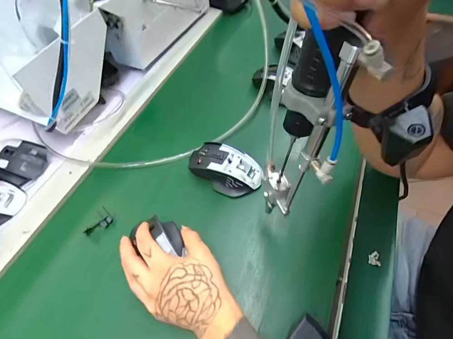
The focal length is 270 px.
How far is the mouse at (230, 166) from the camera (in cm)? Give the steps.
Edges: (192, 153), (260, 186)
Physical size ~ 11.5 cm
Size in the image = sqrt((260 - 192)**2 + (186 - 153)**2) = 76 px
Depth = focal length * physical size / size in the image = 270 * 11.5 / 76 = 40.9 cm
